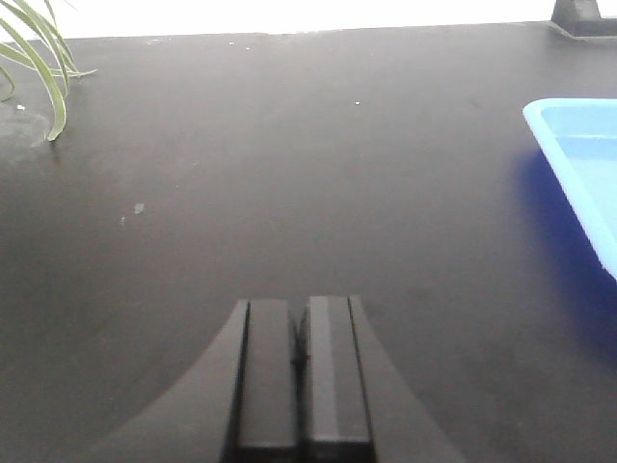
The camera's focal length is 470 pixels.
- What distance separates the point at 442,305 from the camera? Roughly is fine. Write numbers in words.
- Two hundred eighty-nine millimetres
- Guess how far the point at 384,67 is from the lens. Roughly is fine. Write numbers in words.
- Six hundred twelve millimetres
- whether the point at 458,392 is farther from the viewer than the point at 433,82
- Nope
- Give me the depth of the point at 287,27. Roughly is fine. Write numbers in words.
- Seven hundred seventy-three millimetres
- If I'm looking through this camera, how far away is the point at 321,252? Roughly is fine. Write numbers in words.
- Three hundred thirty-four millimetres
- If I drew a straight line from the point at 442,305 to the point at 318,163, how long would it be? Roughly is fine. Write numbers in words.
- One hundred eighty-five millimetres
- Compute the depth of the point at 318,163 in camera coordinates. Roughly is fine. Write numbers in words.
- Four hundred twenty-nine millimetres
